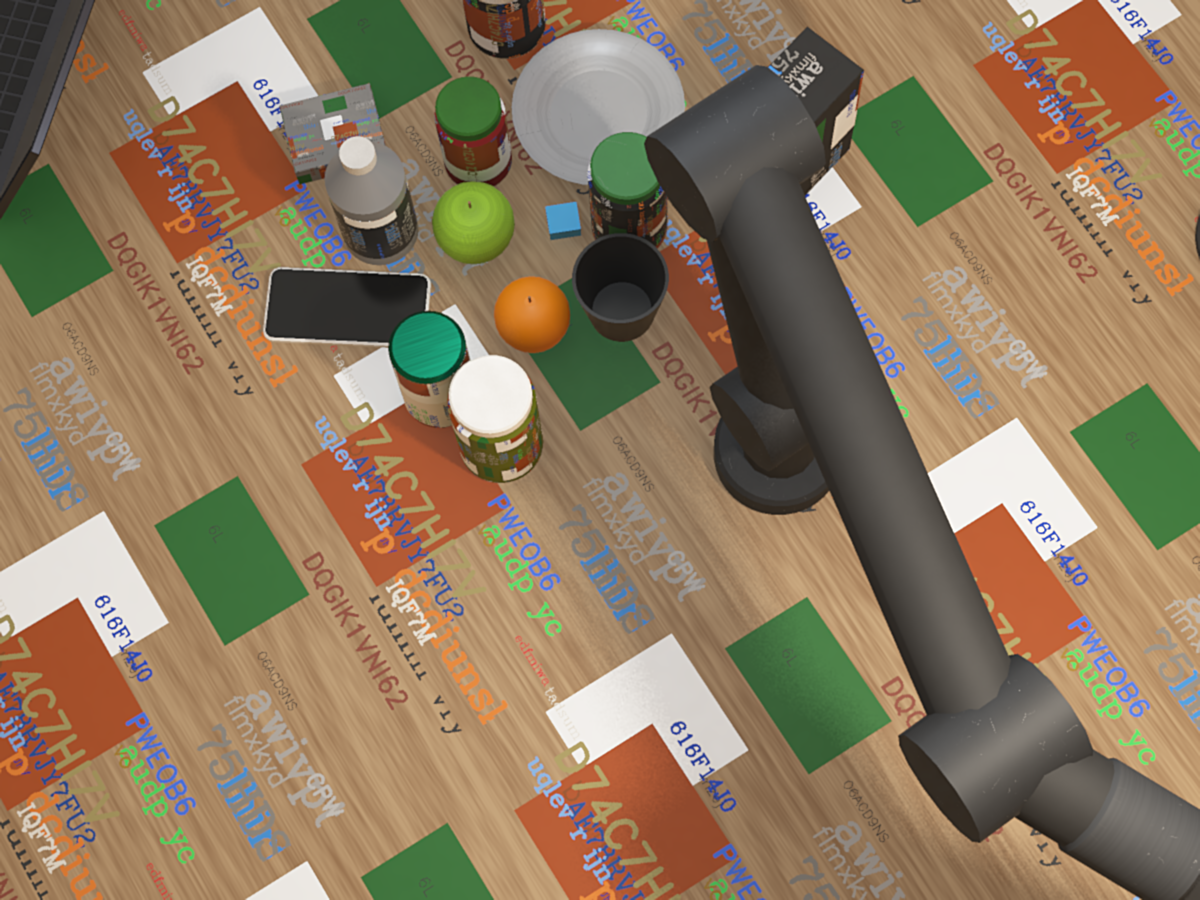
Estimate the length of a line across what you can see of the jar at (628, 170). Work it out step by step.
Physical size ≈ 8.9 cm
Endpoints: (628, 132), (628, 233)
Size in pixels = 233 - 132 = 101 px
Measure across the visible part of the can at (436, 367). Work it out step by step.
Physical size ≈ 6.4 cm
Endpoints: (396, 378), (470, 359)
Size in pixels = √((470 - 396)² + (378 - 359)²) = 76 px
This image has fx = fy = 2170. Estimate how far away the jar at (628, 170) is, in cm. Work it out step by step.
Depth = focal length × physical size / size in pixels = 2170 × 8.9 / 101 = 191.2 cm
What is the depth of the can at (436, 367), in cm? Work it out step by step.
Depth = focal length × physical size / size in pixels = 2170 × 6.4 / 76 = 182.7 cm
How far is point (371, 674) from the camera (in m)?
1.863
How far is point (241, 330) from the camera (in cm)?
196.5
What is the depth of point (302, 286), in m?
1.968
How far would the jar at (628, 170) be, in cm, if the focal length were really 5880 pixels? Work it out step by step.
Depth = focal length × physical size / size in pixels = 5880 × 8.9 / 101 = 518.1 cm
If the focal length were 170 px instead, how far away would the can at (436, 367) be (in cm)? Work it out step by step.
Depth = focal length × physical size / size in pixels = 170 × 6.4 / 76 = 14.3 cm
